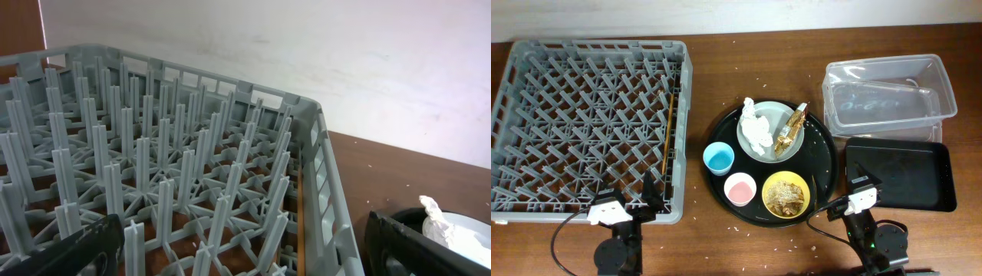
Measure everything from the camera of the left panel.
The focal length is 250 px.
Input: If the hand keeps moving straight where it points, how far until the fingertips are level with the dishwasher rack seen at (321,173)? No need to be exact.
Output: 0.19m
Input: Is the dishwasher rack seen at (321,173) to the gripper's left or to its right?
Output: right
